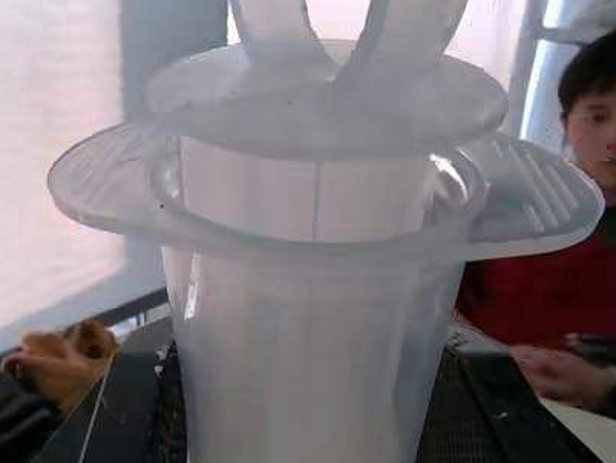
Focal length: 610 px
Between point (88, 334) and point (71, 111), the one more in the foreground is point (88, 334).
Between point (560, 220) and point (106, 334), the one more in the foreground is point (560, 220).
The actual distance between point (71, 111) and point (471, 462) is close to 34.0in.
In this image, the depth of point (296, 397) is roughly 2.9in.
The distance of point (88, 334) from point (296, 397) is about 25.5in.
Point (471, 462) appears at a camera distance of 2.8in.
